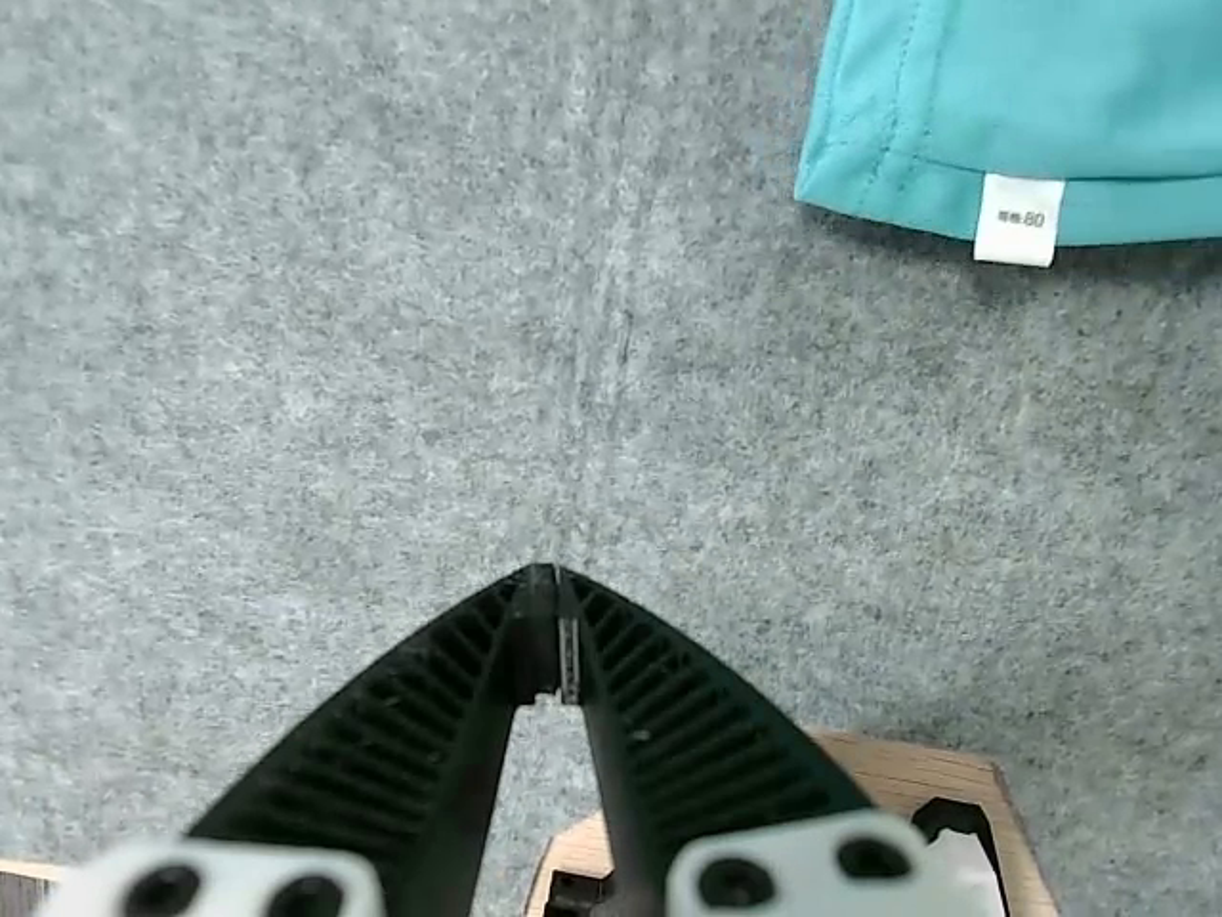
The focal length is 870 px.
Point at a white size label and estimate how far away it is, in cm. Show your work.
Location: (1020, 214)
Edges: (1012, 265), (1023, 178)
Apparent size = √((1023 - 1012)² + (265 - 178)²) = 88 px
Actual size ≈ 1.7 cm
Distance = focal length × actual size / apparent size = 870 × 1.7 / 88 = 16.8 cm
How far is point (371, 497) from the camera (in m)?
0.21
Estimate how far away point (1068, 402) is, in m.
0.20
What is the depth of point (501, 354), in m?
0.20
